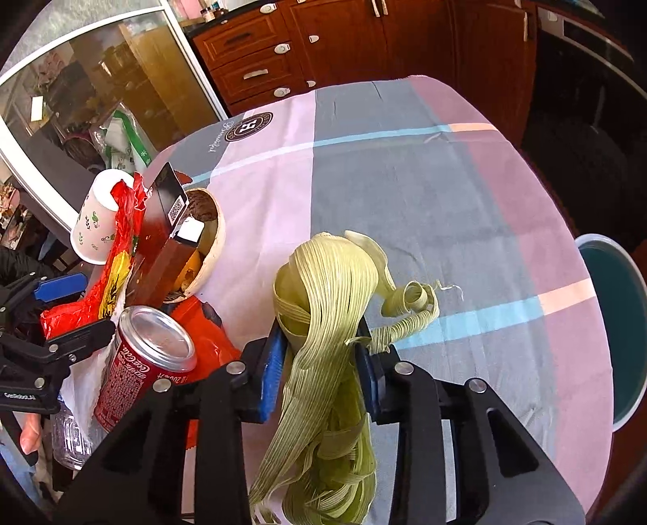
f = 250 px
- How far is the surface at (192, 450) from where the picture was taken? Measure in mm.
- 116 millimetres.
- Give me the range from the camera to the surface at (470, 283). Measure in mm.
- Close to 137 millimetres.
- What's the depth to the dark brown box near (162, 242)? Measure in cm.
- The camera is 13.2 centimetres from the dark brown box near (162, 242).
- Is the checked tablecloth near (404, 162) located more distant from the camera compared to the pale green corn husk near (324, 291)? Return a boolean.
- true
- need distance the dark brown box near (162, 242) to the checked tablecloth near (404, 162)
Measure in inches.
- My estimate is 8.1 inches.
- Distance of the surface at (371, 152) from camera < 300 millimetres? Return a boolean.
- true
